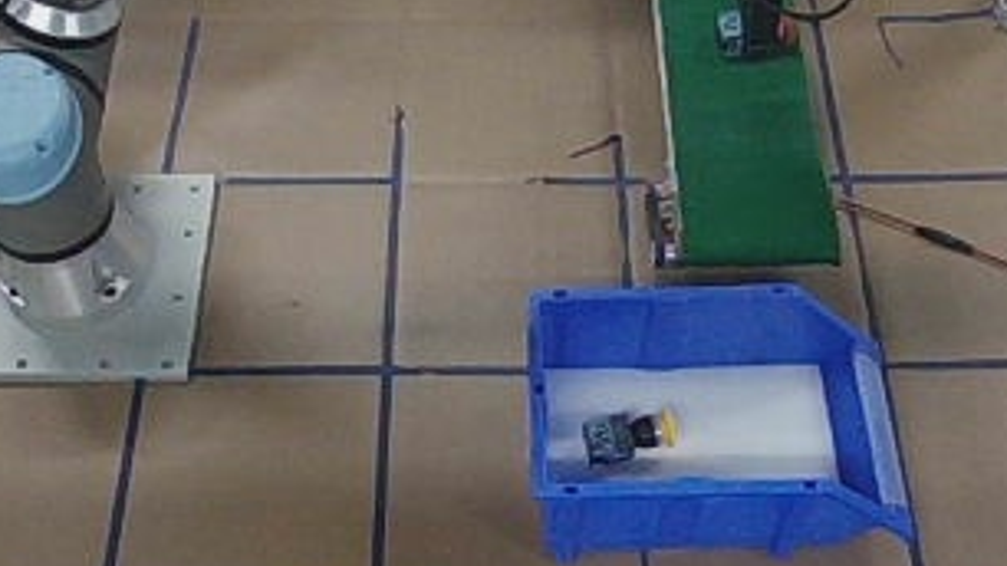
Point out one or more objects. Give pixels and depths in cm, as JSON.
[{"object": "yellow mushroom push button", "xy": [610, 439], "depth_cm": 107.9}, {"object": "red black wire pair", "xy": [936, 238], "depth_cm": 125.1}]
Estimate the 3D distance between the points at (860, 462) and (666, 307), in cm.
21.8
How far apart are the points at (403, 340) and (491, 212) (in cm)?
18.2
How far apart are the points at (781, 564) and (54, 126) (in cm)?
73.2
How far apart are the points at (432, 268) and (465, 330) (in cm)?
8.5
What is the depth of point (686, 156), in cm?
122.3
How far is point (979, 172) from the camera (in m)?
1.293
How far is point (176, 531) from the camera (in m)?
1.097
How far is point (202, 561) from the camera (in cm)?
108.4
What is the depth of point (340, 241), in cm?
125.9
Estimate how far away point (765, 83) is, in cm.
127.0
